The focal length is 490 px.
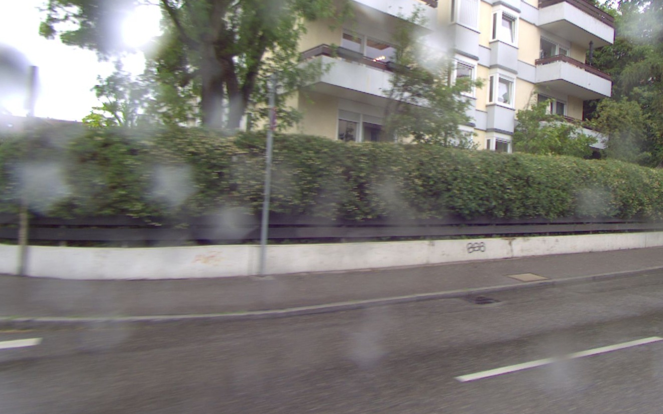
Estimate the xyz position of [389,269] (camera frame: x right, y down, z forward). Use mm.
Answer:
(1129, 1164, 9493)

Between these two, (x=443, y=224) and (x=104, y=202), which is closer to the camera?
(x=104, y=202)

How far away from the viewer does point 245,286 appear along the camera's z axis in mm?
8223

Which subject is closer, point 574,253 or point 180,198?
point 180,198

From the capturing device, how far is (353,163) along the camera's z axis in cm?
911

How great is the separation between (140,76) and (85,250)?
18.7ft

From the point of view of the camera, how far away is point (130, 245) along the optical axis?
775 centimetres

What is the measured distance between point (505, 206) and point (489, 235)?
75cm

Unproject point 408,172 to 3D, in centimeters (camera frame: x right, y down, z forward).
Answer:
(150, -64, 947)

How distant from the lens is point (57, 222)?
8559 millimetres

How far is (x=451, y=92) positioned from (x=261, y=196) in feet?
19.2

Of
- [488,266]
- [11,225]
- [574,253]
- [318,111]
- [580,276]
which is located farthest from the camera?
[318,111]

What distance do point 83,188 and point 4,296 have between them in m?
2.17

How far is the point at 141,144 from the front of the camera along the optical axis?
784cm

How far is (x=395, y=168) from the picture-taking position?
9.31 meters

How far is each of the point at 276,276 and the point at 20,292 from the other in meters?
3.81

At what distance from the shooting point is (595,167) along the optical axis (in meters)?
13.2

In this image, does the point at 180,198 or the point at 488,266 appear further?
the point at 488,266

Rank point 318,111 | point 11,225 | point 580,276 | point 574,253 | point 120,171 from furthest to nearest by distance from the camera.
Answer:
point 318,111 → point 574,253 → point 580,276 → point 11,225 → point 120,171

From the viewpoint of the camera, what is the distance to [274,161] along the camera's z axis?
28.5 feet

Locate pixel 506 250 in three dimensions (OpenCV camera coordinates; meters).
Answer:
(4.11, 0.97, 11.30)

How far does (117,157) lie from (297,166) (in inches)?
108

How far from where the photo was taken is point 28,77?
26.1 feet
